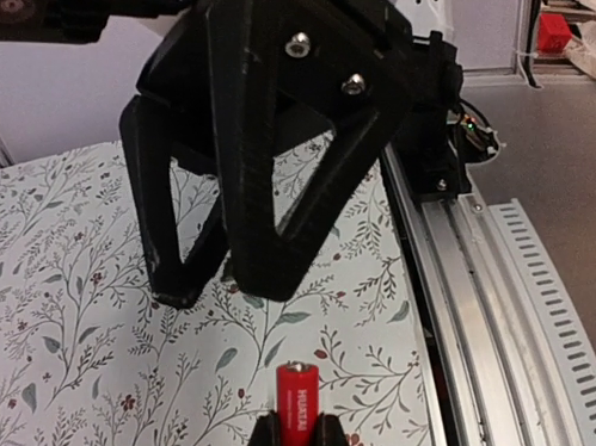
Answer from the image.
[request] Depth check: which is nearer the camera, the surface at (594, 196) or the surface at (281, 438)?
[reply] the surface at (281, 438)
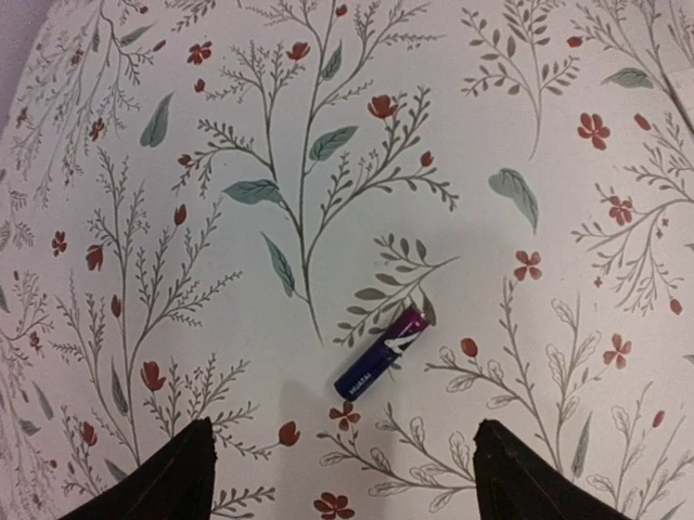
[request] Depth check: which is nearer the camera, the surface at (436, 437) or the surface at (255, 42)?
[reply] the surface at (436, 437)
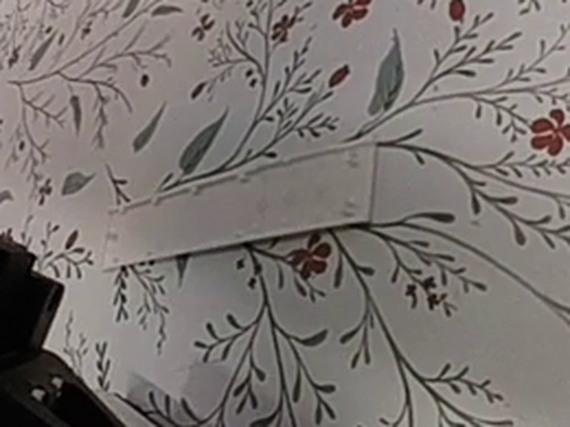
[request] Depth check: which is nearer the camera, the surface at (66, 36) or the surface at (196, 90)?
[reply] the surface at (196, 90)
